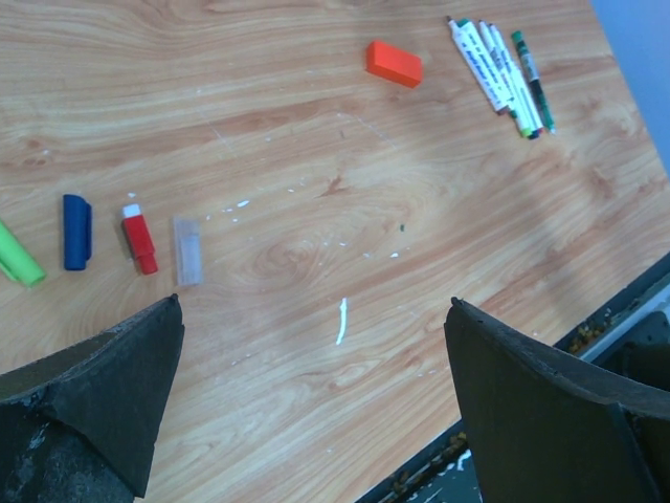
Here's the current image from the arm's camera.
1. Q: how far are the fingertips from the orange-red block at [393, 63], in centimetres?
30.3
